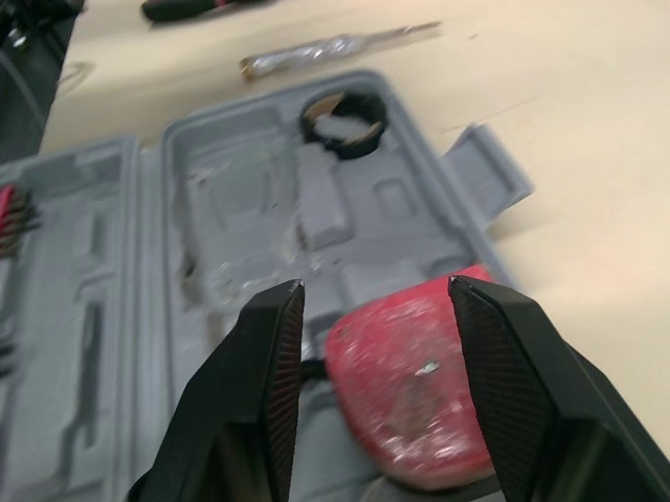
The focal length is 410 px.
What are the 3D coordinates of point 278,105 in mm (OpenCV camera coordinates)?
(-30, -78, 215)

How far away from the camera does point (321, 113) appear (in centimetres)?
21.5

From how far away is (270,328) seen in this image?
0.247 feet

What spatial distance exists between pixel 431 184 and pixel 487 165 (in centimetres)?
2.5

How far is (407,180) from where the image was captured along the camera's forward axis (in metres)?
0.185

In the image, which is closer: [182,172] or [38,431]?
[38,431]

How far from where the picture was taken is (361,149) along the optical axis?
0.194 m

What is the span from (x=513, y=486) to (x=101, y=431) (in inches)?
4.87

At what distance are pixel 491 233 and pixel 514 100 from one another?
3.96 inches

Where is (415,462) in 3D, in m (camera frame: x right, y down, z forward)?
(0.021, 0.056, 0.109)

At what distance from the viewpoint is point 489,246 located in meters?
0.151

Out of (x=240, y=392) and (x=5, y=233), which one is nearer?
(x=240, y=392)

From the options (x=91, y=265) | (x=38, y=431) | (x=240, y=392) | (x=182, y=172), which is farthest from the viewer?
(x=182, y=172)

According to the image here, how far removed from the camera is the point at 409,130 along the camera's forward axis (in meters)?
0.194

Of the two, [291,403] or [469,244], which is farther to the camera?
[469,244]

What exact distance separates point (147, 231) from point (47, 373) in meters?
0.065

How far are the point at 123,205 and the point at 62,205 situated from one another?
1.94 inches

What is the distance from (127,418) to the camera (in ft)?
0.423

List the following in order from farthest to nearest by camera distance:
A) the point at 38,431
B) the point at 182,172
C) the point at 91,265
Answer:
the point at 182,172 > the point at 91,265 > the point at 38,431

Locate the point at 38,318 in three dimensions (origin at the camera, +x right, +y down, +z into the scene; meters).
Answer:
(-0.122, 0.027, 0.165)

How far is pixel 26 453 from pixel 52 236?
0.338 ft

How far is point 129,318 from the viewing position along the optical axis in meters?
0.150

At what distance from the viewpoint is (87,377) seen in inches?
5.55
